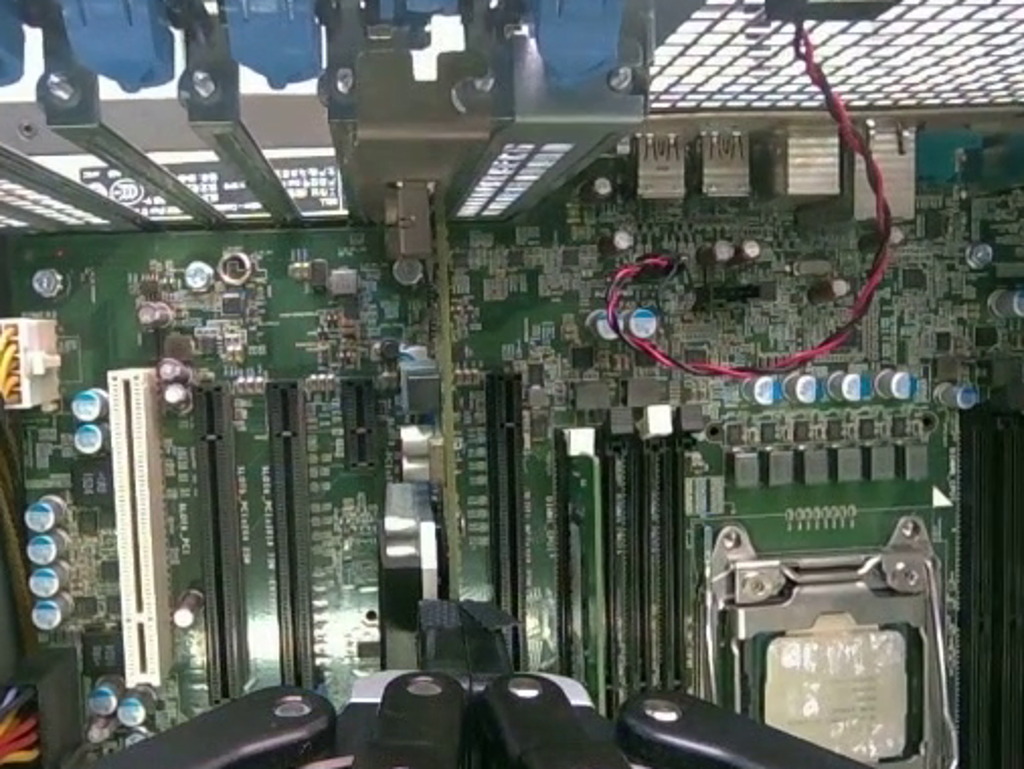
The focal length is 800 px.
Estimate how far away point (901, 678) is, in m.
0.235
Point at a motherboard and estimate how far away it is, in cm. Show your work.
Location: (741, 543)
Endpoints: (25, 420), (960, 476)
Size in pixels = √((960 − 25)² + (476 − 420)²) = 937 px
Physical size ≈ 27.6 cm
Distance from the camera = focal length × physical size ÷ size in pixels = 800 × 27.6 ÷ 937 = 23.6 cm
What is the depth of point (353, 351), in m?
0.228
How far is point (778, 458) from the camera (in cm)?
23.2
